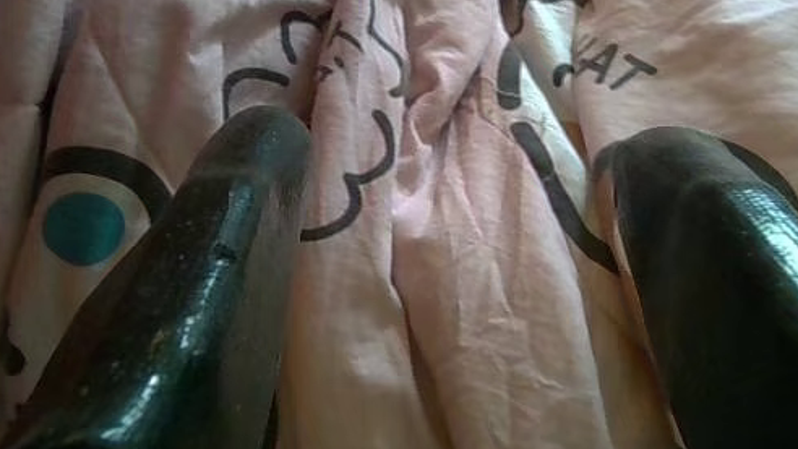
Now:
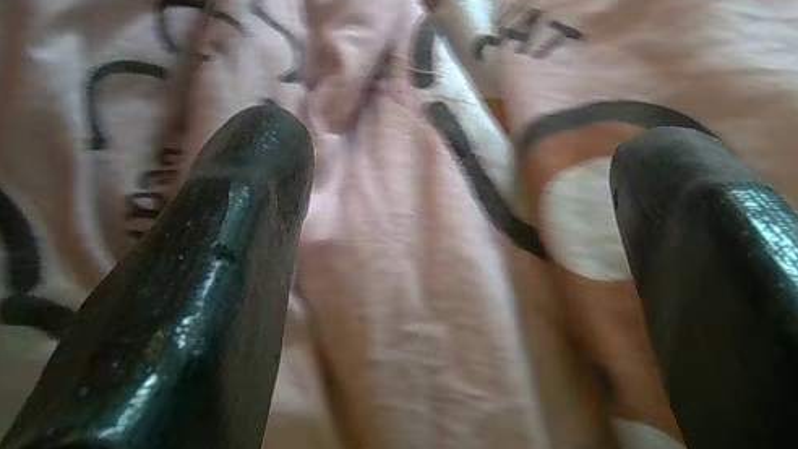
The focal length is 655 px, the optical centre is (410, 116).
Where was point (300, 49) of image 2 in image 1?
[402, 67]
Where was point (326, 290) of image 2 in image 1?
[421, 282]
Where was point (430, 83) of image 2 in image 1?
[517, 105]
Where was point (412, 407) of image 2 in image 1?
[492, 390]
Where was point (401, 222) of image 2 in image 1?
[487, 227]
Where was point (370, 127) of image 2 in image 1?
[460, 140]
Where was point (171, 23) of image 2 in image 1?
[292, 37]
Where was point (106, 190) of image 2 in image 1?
hidden
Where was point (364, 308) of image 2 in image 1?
[453, 300]
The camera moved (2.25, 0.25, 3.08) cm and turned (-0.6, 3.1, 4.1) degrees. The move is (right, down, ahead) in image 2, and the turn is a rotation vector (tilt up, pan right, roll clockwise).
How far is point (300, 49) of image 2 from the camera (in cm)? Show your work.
In image 1: (402, 67)
Lens distortion: small
Without the rotation = (402, 67) rotated by (0.6, -3.1, -4.1) degrees = (363, 62)
Parallax in x = 363 - 300 = 63 px
Pixels from centre = 363 - 410 = -47 px
Depth = (focal length * move right - pixels from centre * move ahead) / parallax = (655 * 2.25 - (-47) * 3.08) / 63 = (1473.75 - (-144.76)) / 63 = 1618.51 / 63 = 25.7 cm
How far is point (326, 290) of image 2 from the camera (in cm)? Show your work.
In image 1: (421, 282)
Lens distortion: small
Without the rotation = (421, 282) rotated by (0.6, -3.1, -4.1) degrees = (397, 275)
Parallax in x = 397 - 326 = 71 px
Pixels from centre = 397 - 410 = -13 px
Depth = (focal length * move right - pixels from centre * move ahead) / parallax = (655 * 2.25 - (-13) * 3.08) / 71 = (1473.75 - (-40.04)) / 71 = 1513.79 / 71 = 21.3 cm
